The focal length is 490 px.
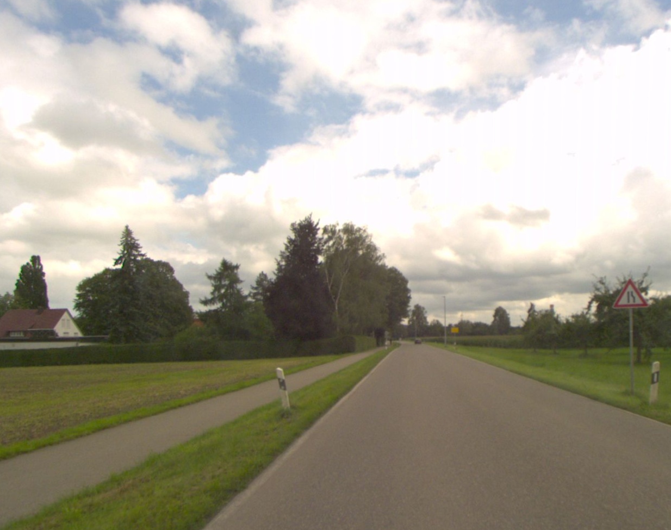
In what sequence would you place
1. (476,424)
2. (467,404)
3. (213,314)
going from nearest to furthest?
(476,424), (467,404), (213,314)

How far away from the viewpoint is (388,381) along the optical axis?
17.9 metres

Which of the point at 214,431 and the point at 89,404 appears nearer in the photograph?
the point at 214,431

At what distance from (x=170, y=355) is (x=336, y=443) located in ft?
241

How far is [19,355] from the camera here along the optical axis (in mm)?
83301

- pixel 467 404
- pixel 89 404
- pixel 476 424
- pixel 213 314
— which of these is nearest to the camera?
pixel 476 424

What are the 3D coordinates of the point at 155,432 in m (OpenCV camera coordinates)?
(-4.17, 3.98, 11.95)

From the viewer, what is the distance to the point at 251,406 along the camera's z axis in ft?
51.7

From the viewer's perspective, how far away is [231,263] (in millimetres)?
81390

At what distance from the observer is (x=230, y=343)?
7393cm

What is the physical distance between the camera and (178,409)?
15826 millimetres

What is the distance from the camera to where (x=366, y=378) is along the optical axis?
19.5 metres

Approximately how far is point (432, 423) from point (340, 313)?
215ft

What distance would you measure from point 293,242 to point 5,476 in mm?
67523

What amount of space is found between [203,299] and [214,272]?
4.87 meters

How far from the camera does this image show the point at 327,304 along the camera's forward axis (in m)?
72.6

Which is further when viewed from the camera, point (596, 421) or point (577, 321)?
point (577, 321)

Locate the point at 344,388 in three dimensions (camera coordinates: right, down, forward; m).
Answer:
(0.34, 3.85, 15.22)

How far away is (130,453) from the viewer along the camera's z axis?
9854mm

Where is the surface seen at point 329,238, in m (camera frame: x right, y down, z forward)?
(-0.33, -4.06, 81.93)

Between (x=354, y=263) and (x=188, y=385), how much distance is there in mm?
54691

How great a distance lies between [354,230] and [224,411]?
67.6 meters

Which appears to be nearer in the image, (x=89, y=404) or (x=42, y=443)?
(x=42, y=443)
